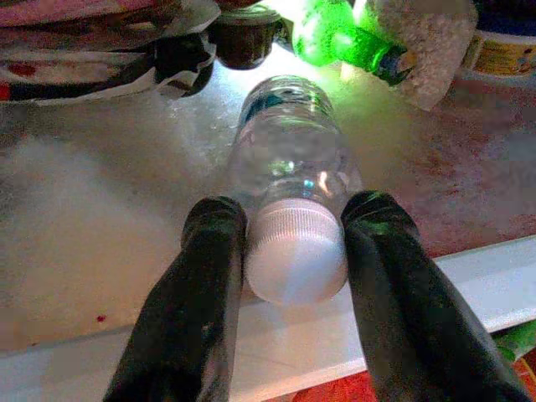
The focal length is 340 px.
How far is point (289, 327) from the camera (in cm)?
12.0
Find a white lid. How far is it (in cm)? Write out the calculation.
Position in the image: (295, 260)
Opposite edges: (296, 198), (296, 304)
Size in the image = 304 − 198 = 106 px
Physical size ≈ 3.0 cm
Distance = focal length × physical size ÷ size in the image = 340 × 3.0 ÷ 106 = 9.6 cm
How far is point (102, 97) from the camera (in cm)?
25.8
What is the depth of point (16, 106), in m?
0.25
